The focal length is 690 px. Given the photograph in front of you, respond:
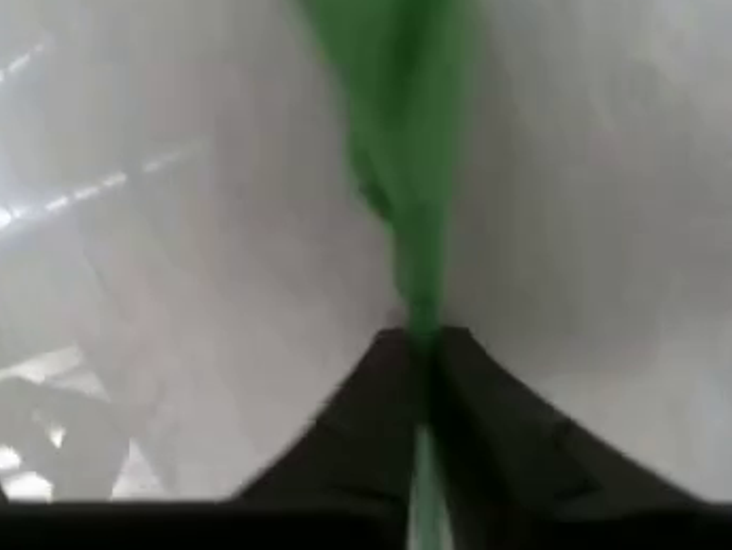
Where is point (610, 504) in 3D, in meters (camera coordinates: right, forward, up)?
(0.021, 0.059, -0.019)

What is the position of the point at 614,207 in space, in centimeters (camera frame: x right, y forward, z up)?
(3.4, 9.4, 0.9)

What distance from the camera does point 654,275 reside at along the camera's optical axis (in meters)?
0.096

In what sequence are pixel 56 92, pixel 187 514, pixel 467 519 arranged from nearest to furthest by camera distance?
pixel 187 514, pixel 467 519, pixel 56 92

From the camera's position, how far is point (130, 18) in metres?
0.094

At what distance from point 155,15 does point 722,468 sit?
107 millimetres

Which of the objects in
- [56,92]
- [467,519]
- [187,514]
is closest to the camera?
[187,514]

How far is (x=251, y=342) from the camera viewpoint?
10.6 centimetres

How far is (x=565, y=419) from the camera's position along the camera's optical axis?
7.6 centimetres

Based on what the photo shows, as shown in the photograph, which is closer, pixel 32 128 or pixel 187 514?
pixel 187 514

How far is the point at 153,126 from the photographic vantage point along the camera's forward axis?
96 millimetres

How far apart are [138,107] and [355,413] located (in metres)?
0.054

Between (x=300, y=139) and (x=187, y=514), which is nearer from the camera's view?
(x=187, y=514)

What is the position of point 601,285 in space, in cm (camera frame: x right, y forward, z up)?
(3.3, 9.7, -0.1)

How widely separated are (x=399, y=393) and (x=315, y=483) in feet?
0.074

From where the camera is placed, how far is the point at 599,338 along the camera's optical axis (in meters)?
0.100

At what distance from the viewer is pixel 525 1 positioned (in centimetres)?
8.3

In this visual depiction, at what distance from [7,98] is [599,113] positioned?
8.8 centimetres

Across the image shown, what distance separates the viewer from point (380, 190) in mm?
99

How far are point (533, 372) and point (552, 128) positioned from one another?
37 millimetres

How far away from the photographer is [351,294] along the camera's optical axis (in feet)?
0.331

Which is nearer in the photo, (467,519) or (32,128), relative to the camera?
(467,519)

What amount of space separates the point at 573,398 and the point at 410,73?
54mm
